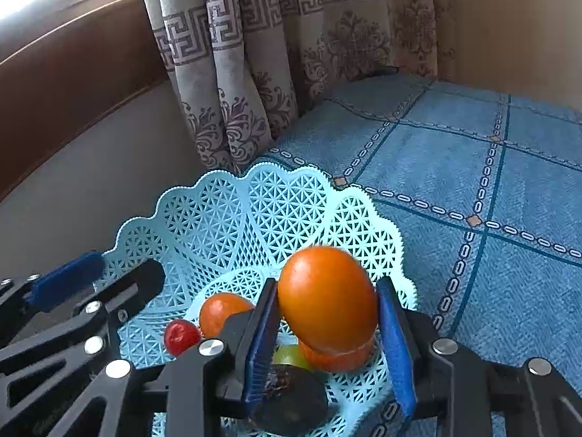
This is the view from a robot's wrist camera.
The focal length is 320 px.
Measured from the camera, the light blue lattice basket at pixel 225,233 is 25cm away.
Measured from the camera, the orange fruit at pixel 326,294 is 10cm away.
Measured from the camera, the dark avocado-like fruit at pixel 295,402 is 12cm away.
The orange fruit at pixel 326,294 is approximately 3cm in width.
